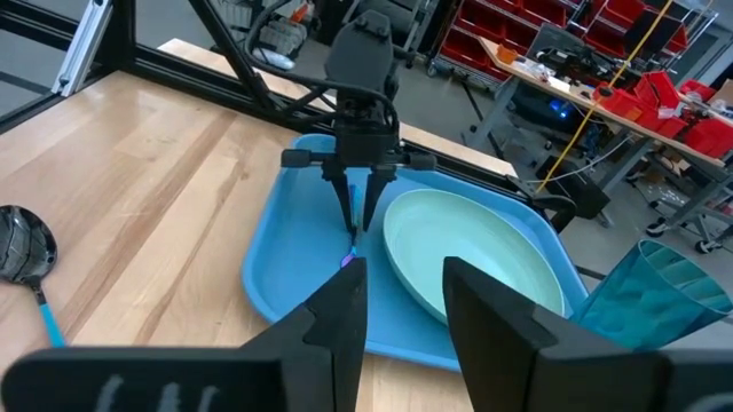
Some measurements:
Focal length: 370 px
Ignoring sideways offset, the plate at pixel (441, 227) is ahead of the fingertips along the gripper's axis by 37.8 centimeters.
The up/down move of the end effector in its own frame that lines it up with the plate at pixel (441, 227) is 15.1 centimeters down.
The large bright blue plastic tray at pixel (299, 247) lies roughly 30.3 centimeters from the fingertips.
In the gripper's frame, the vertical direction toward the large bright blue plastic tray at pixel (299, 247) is down.
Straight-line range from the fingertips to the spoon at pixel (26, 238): 30.6 centimeters.
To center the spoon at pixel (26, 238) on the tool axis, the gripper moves 26.1 centimeters to the left and 6.1 centimeters down.
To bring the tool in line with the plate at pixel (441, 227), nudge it right.
